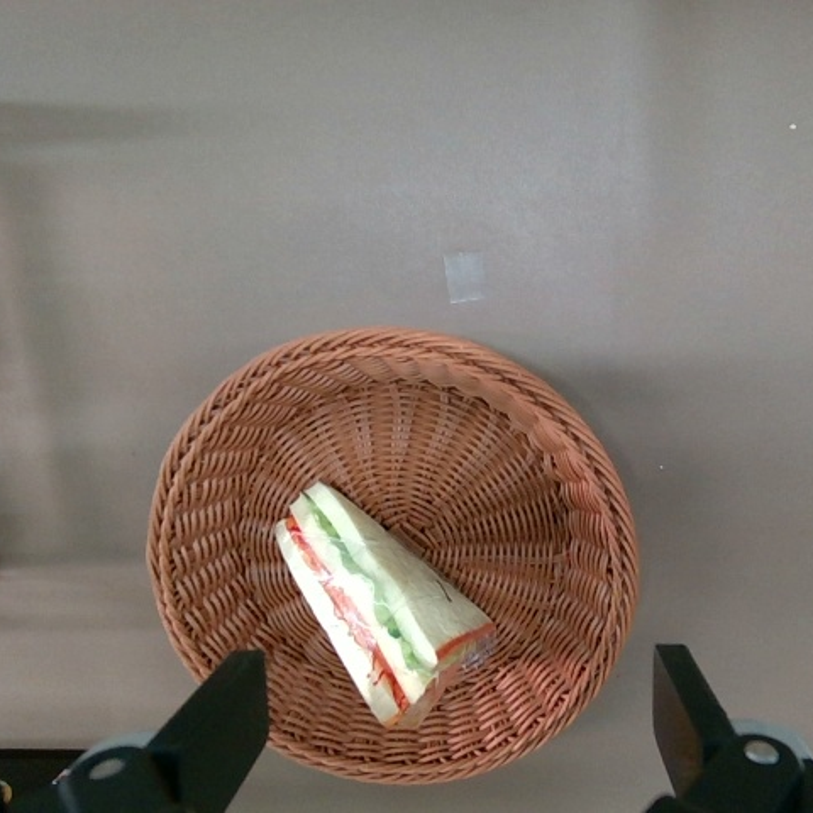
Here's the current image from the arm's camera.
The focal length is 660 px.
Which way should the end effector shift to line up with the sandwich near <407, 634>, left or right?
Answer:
left
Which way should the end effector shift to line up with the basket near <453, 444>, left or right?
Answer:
left
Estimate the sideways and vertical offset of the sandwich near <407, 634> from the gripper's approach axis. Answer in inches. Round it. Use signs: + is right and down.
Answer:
[-2, 4]
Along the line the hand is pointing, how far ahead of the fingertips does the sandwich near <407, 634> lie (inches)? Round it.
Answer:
7
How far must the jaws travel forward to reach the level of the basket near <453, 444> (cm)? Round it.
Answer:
26
